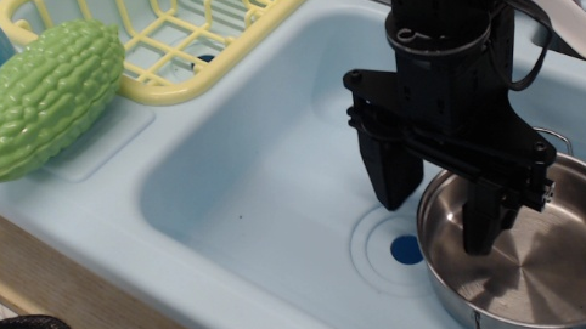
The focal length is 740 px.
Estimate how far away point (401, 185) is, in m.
0.356
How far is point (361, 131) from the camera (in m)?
0.331
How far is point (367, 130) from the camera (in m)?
0.329
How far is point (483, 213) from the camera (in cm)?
30.6
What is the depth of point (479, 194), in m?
0.300
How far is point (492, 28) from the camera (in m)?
0.287
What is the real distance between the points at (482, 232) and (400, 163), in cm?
5.3
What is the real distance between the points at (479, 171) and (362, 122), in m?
0.059
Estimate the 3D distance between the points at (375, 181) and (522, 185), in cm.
7.7
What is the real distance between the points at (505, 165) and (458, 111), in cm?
3.0
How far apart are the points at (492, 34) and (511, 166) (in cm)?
5.3
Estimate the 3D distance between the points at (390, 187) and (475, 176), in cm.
5.6
